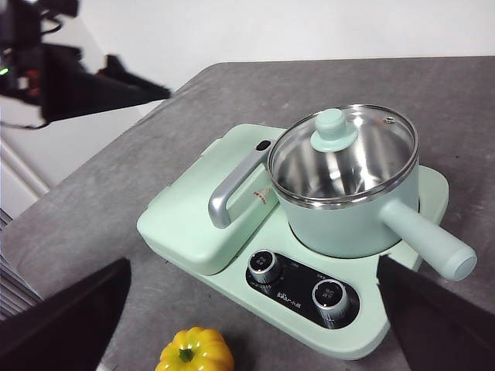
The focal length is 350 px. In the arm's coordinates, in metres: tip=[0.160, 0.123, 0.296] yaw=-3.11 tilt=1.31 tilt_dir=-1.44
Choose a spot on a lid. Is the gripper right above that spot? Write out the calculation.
Lid: at (346, 154)
Going straight down, the gripper lands: below the picture
Gap right in the picture ≈ 0.055 m
Gap up in the picture ≈ 0.225 m
Picture right, in the arm's axes = (cos(yaw), sin(yaw)) = (cos(-3.11), sin(-3.11)) = (-1.000, -0.032)
Picture up, in the arm's axes = (-sin(yaw), cos(yaw)) = (0.032, -1.000)
Move = gap right × picture right + gap up × picture up = 0.055 × (-1.000, -0.032) + 0.225 × (0.032, -1.000) = (-0.048, -0.227) m
New position = tip + move = (0.160, 0.123) + (-0.048, -0.227) = (0.112, -0.104) m
Distance to move = √((-0.048)² + (-0.227)²) = 0.232 m
Lined up (within 0.02 m)? 0.232 ≥ 0.02, so no
